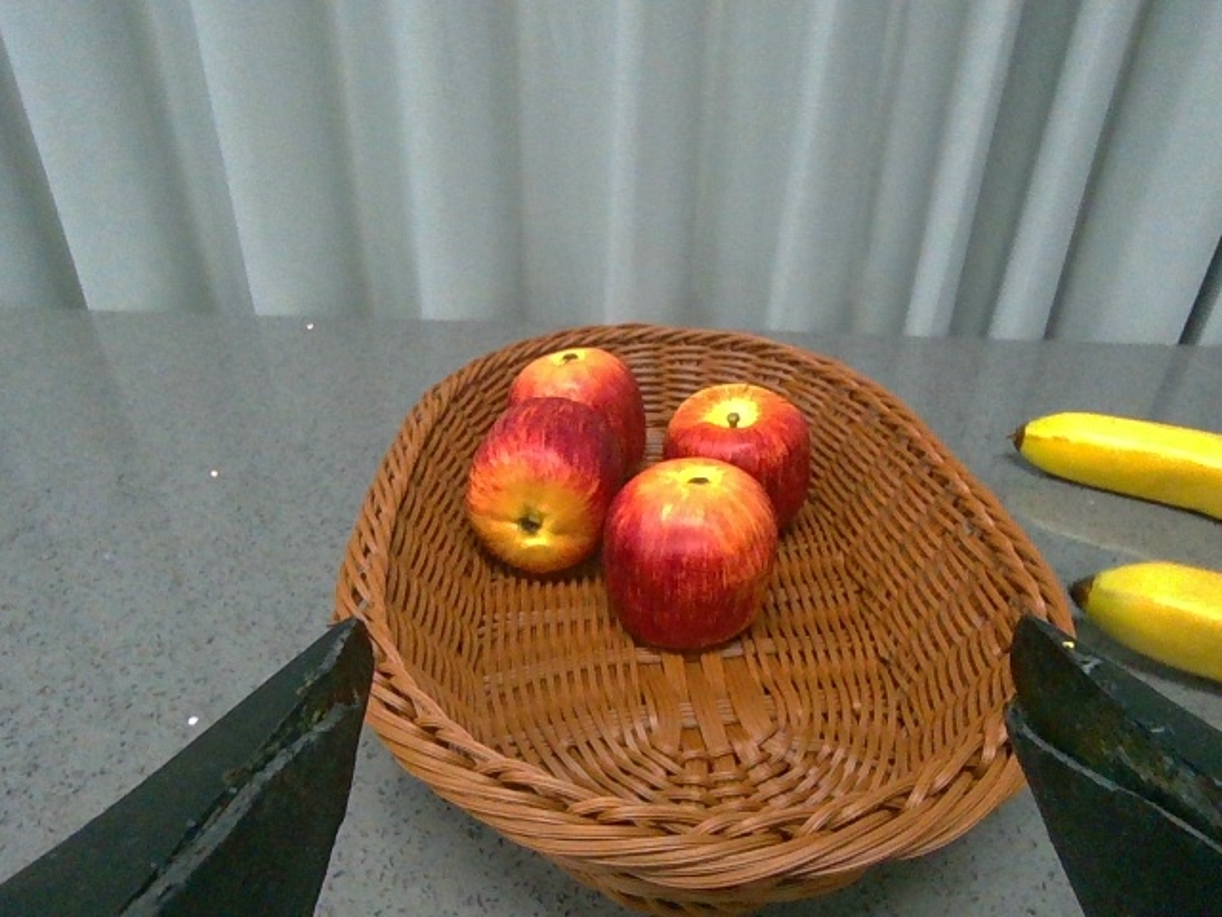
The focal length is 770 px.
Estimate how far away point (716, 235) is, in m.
0.653
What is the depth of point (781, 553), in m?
0.359
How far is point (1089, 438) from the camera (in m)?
0.428
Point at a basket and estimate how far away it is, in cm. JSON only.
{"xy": [707, 786], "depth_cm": 24.4}
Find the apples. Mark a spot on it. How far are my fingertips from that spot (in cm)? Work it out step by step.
Where the fingertips would meet: pixel (677, 630), depth: about 10.2 cm
Apples: pixel (688, 549), depth: about 27.0 cm
Forward = object depth - fingertip depth = 27.0 - 10.2 = 16.8 cm
Right of the fingertips: about 1.9 cm
Down from the fingertips: about 0.7 cm
Distance = sqrt(forward^2 + right^2 + down^2) = sqrt(16.8^2 + 1.9^2 + 0.7^2) = 16.9 cm
